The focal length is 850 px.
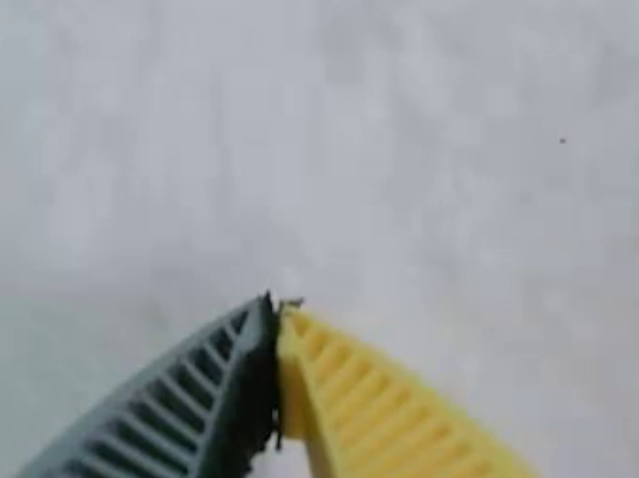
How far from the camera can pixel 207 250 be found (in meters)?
0.162

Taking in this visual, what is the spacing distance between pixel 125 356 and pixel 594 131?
0.097 meters

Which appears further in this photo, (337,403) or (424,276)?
(424,276)

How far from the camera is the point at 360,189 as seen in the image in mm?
161

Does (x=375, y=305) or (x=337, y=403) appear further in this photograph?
(x=375, y=305)

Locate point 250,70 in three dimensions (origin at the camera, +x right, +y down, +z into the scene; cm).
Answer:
(-1.4, -3.3, 16.7)

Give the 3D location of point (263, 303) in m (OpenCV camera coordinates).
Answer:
(-0.009, 0.010, 0.137)

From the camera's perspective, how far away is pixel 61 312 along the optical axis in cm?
16.2

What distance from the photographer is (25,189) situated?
16.7cm

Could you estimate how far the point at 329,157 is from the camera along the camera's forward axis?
0.163m

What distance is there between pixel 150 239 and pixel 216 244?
13mm

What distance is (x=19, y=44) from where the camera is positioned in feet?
0.565

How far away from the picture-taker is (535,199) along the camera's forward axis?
158 mm

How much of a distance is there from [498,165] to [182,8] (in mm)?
70

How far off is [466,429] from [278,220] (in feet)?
0.221

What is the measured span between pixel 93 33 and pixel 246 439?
96 mm

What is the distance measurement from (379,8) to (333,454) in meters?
0.096

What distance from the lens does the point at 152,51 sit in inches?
6.67

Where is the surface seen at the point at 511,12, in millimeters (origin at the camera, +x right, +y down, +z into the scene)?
(38, -44, 164)

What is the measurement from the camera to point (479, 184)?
0.159 m

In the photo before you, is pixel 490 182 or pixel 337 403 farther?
pixel 490 182
